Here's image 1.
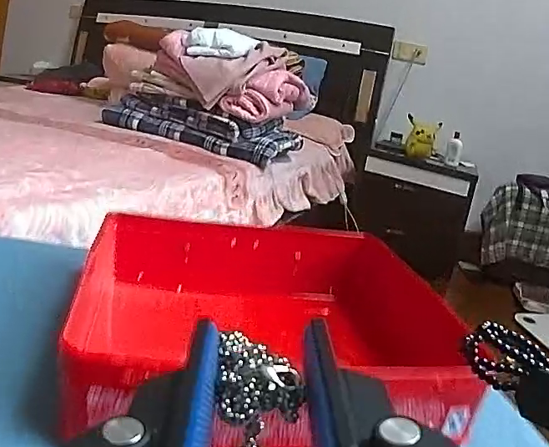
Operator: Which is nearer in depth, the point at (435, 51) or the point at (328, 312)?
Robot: the point at (328, 312)
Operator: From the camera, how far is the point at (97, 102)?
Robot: 214 cm
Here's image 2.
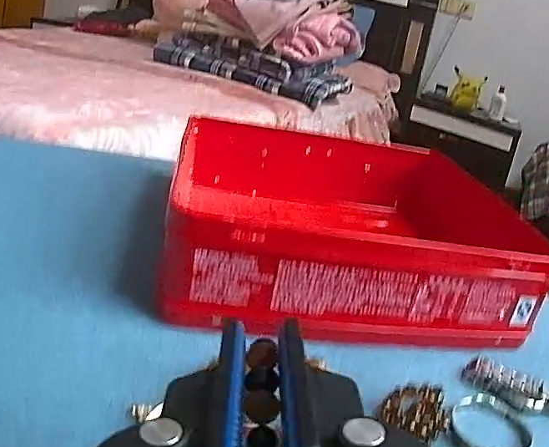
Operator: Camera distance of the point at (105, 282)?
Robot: 29 cm
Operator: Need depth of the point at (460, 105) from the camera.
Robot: 201 cm
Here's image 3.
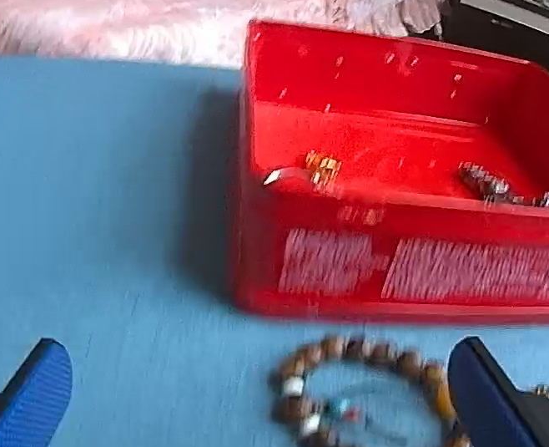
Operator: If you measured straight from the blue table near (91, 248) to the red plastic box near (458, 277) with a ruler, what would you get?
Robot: 17 cm
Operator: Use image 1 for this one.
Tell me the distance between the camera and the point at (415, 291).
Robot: 38 cm
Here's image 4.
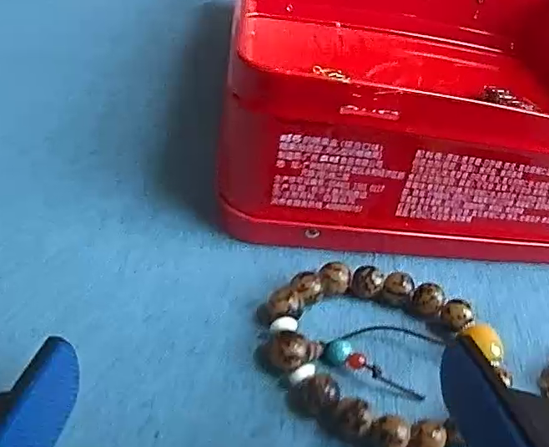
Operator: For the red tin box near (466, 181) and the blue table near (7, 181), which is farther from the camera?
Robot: the blue table
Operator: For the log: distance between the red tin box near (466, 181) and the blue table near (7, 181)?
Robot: 17 cm
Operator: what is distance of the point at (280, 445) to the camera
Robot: 13 cm
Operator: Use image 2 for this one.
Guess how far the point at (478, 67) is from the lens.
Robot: 224 cm
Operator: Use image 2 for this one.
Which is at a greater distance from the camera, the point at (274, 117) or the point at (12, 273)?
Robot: the point at (274, 117)
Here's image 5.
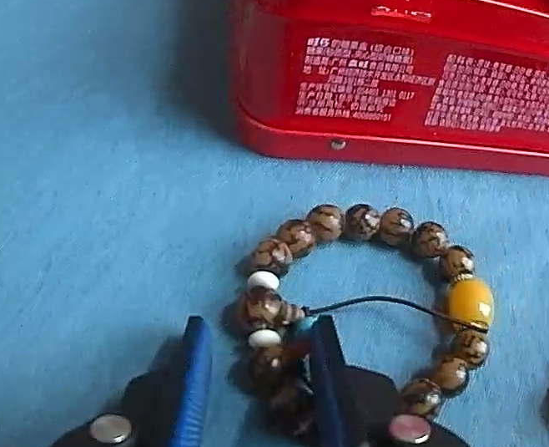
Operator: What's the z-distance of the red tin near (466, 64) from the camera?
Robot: 14 cm
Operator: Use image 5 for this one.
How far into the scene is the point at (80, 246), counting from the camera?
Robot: 14 cm
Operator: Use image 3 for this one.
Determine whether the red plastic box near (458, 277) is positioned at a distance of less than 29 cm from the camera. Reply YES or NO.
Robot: YES
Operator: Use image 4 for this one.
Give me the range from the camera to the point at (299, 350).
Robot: 14 cm
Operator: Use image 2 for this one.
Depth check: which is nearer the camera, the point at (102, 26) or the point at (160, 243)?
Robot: the point at (160, 243)
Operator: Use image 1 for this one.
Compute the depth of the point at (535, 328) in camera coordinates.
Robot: 168 cm
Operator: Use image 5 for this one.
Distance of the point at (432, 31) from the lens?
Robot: 13 cm
